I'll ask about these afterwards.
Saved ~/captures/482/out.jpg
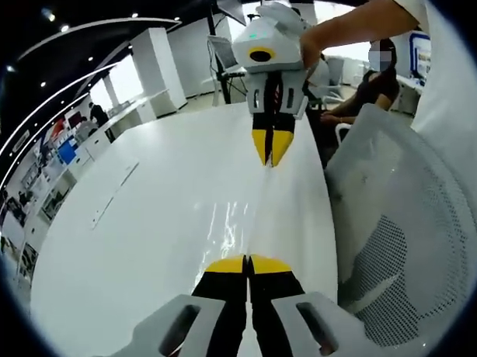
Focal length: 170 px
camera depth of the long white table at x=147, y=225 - 30.5 centimeters
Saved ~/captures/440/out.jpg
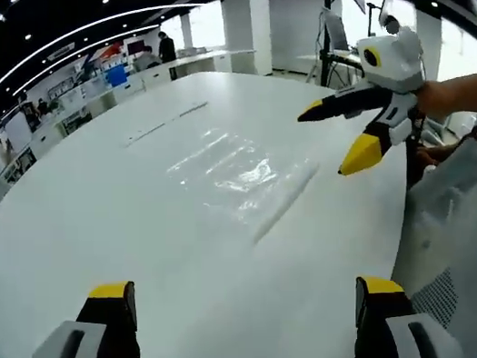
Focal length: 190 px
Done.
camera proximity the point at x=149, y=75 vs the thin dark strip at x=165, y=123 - the thin dark strip at x=165, y=123
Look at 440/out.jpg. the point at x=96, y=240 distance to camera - 22.8 centimeters
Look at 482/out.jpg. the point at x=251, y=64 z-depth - 16.1 centimeters
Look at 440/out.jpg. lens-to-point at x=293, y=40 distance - 349.0 centimeters
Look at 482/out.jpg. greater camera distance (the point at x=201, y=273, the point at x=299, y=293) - the point at x=201, y=273
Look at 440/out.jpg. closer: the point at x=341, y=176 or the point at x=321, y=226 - the point at x=321, y=226
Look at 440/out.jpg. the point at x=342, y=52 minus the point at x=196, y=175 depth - 36.4 centimeters
